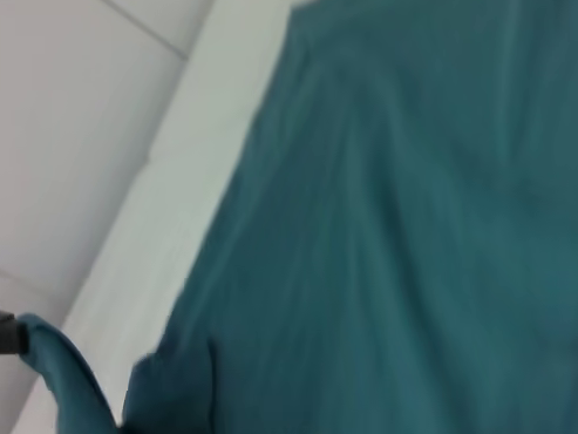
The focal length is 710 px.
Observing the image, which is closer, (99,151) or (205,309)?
(205,309)

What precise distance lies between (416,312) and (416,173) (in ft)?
0.340

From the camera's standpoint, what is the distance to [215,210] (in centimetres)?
70.2

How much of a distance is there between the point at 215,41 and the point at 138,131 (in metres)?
0.177

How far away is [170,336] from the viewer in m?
0.603

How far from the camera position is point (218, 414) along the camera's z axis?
1.639 ft

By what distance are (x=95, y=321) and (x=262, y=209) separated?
329 millimetres

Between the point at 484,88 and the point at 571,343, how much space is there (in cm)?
19.6

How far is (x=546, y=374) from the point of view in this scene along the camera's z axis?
0.970 ft

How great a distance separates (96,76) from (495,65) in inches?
27.90

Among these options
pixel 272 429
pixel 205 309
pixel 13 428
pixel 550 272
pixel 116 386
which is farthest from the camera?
pixel 13 428

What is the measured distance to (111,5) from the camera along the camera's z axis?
1.028m

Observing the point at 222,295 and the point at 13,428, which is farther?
the point at 13,428

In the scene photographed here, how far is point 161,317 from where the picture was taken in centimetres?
68.1

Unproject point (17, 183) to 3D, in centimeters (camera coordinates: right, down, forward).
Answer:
(-35.7, -4.4, 96.2)

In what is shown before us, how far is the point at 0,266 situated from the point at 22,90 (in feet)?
0.765

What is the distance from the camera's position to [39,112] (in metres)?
0.978

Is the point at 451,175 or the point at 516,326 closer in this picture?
the point at 516,326

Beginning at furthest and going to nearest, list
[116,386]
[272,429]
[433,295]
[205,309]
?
1. [116,386]
2. [205,309]
3. [272,429]
4. [433,295]

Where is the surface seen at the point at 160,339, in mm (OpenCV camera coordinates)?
(-111, 106, 619)

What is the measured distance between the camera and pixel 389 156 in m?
0.481

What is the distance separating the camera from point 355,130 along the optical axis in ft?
1.751

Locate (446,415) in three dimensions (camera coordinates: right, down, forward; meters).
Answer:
(0.074, 0.093, 0.331)
